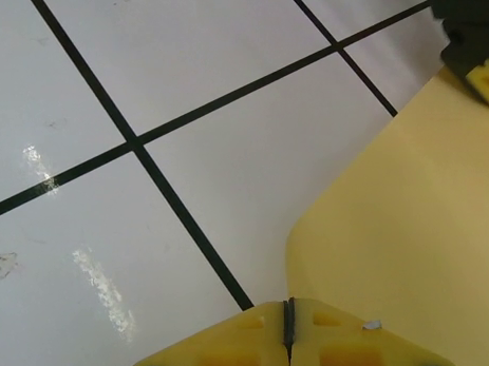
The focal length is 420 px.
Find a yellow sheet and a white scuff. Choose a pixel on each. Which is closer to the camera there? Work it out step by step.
Yellow sheet: pixel (467, 232), depth ~ 16.2 cm
White scuff: pixel (123, 319), depth ~ 12.0 cm
Depths: 12.0 < 16.2
Closer: white scuff
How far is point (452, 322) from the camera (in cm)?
14.6
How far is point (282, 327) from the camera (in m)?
0.077
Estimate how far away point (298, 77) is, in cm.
17.5
